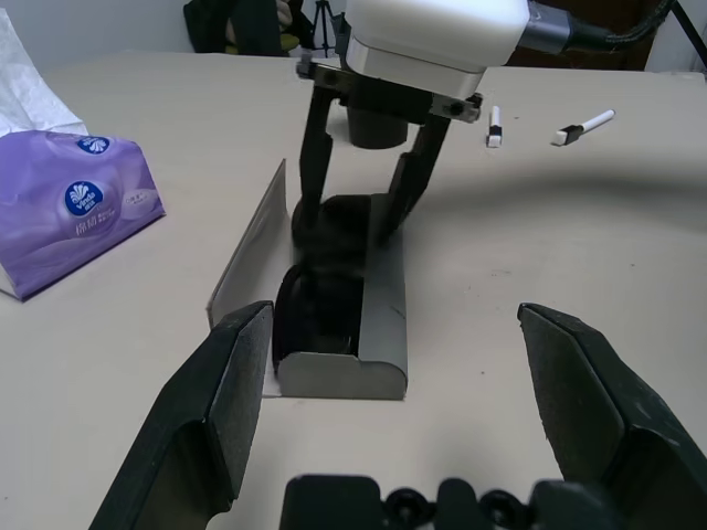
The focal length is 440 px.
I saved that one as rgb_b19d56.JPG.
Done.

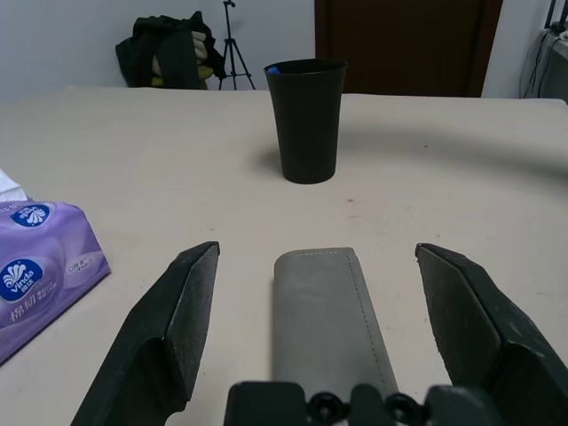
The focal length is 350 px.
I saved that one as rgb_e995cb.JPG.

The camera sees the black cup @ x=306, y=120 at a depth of 33.7 centimetres.
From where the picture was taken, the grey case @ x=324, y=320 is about 18.8 centimetres away.
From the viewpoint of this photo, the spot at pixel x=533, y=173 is 36.4 centimetres away.
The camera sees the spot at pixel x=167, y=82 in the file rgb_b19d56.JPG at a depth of 76.5 centimetres.
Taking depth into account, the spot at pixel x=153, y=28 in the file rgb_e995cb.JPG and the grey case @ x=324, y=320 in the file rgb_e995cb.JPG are 183.1 centimetres apart.
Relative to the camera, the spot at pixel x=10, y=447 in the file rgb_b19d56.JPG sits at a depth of 18.7 centimetres.
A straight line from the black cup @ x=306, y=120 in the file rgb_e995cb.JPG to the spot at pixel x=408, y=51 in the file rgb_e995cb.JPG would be 193.5 centimetres long.
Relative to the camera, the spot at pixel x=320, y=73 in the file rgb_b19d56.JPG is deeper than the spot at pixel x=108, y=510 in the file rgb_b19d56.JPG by 14.8 centimetres.
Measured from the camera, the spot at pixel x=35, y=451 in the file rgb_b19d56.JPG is 18.4 centimetres away.
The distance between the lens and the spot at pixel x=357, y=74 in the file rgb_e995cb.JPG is 212.3 centimetres.
